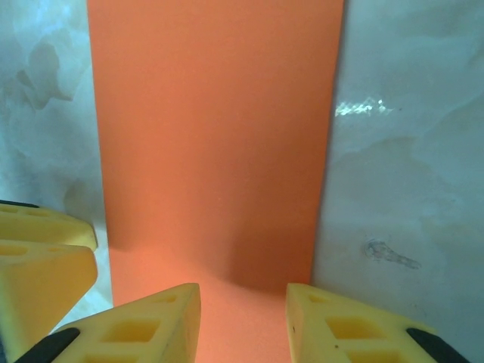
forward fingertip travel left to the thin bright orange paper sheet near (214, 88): 31 millimeters
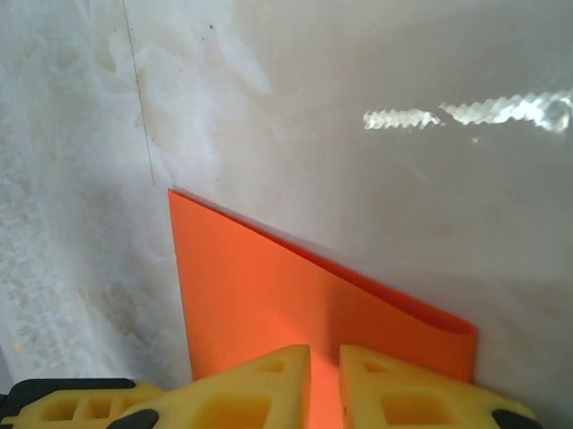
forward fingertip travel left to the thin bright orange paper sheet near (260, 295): 20 millimeters
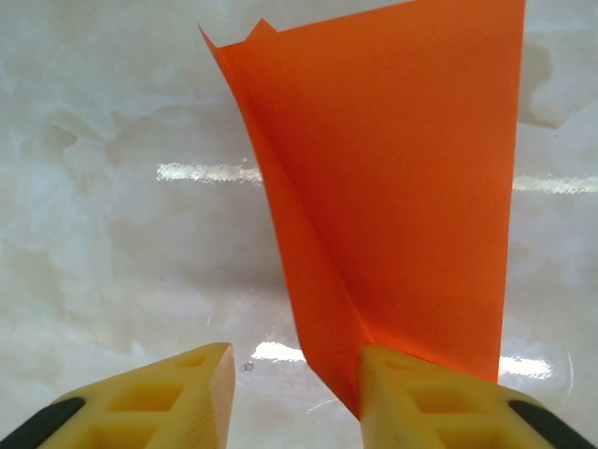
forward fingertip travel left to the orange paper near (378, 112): 50 millimeters
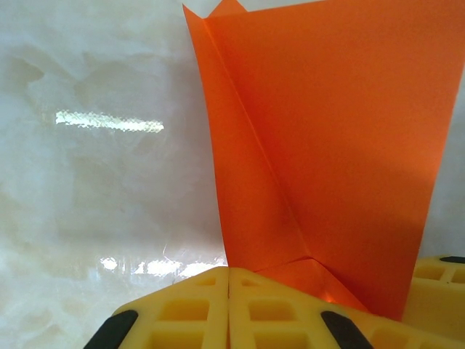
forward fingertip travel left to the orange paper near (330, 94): 20 millimeters
